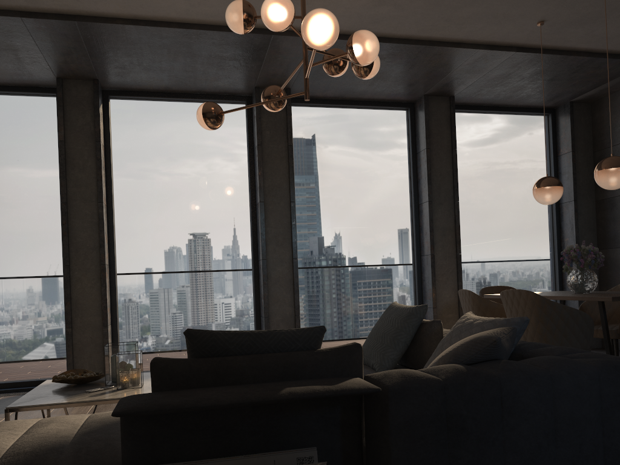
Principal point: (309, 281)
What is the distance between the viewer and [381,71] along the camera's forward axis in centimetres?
531

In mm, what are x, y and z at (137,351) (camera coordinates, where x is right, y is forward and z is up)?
(-1129, 3491, -457)

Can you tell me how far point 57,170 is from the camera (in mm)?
5392

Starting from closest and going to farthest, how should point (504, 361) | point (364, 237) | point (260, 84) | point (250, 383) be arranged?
point (250, 383)
point (504, 361)
point (260, 84)
point (364, 237)

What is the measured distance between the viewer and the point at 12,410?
2.94 metres

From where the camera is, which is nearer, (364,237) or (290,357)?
(290,357)

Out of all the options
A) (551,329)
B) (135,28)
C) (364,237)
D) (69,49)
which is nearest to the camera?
(551,329)

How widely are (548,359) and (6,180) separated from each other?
17.2ft

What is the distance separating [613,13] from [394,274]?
10.5ft

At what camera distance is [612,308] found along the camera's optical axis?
4.75 meters

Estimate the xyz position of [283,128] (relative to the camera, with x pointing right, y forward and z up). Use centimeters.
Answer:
(-28, 567, 163)

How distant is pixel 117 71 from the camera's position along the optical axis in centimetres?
503

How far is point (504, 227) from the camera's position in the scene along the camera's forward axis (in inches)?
259

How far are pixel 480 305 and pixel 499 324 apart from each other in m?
1.59

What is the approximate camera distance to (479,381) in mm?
1873

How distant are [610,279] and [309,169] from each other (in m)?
3.82

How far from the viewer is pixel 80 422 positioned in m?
2.29

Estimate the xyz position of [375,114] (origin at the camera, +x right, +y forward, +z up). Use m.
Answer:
(0.76, 6.20, 1.94)

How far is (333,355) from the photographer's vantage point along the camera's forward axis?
1.99 metres

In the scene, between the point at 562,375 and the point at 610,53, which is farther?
the point at 610,53

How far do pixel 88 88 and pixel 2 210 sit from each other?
1467 mm

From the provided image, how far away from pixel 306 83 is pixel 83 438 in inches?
92.4

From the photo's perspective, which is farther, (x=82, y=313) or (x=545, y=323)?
(x=82, y=313)
